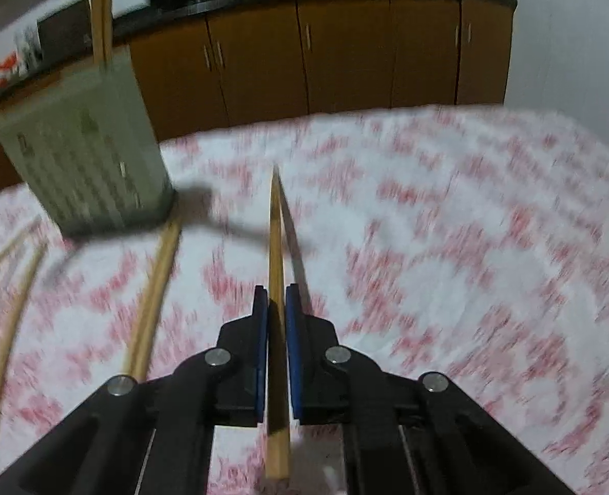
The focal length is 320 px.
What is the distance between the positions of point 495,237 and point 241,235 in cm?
20.0

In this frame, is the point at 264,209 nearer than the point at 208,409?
No

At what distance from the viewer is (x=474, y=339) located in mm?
163

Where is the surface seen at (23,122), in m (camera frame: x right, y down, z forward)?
(-0.209, -0.089, 0.151)

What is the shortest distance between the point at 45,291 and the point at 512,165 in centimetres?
47.5

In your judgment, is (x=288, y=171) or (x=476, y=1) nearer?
(x=288, y=171)

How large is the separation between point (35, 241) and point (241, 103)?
3.976 ft

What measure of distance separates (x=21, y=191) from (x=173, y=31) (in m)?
1.035

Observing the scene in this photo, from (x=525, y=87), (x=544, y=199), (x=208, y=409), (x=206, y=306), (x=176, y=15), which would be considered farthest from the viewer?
(x=525, y=87)

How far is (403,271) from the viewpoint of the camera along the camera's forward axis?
0.204 metres

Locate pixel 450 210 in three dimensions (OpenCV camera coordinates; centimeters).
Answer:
(12.1, -2.8, 24.1)

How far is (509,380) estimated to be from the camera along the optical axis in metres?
0.141

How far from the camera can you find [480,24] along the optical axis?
1.075 m

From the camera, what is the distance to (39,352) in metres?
0.165

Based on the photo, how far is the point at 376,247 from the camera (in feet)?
0.726

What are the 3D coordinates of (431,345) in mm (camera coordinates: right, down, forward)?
(73, 57, 165)

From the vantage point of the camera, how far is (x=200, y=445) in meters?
0.054

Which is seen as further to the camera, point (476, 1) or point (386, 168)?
point (476, 1)

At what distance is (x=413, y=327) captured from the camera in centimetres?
17.4

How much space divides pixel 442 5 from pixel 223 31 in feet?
3.270

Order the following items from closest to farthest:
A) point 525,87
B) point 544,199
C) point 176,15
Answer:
point 544,199 < point 176,15 < point 525,87

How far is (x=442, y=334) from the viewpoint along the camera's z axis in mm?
169

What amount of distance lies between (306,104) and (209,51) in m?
0.503
